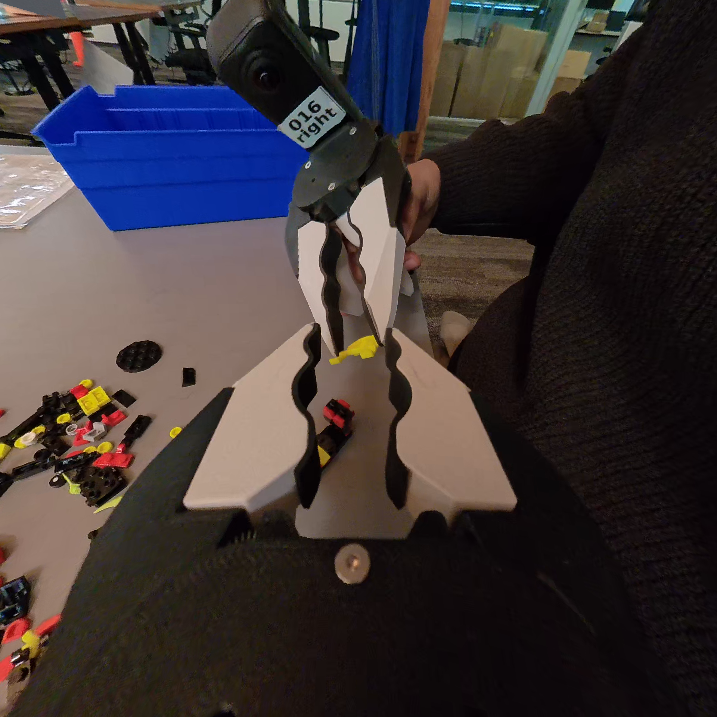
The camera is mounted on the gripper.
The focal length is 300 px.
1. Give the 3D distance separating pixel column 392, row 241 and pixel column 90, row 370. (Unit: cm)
Around 25.4 centimeters.
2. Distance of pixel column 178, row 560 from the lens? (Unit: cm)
Around 5.4 centimeters.
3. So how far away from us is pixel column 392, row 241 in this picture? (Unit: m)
Around 0.168 meters.
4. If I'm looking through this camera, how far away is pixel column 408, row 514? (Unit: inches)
Around 7.3 inches.
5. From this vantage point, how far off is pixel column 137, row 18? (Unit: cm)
Around 246.0 centimeters.
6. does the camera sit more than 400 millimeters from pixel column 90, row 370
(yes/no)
No.
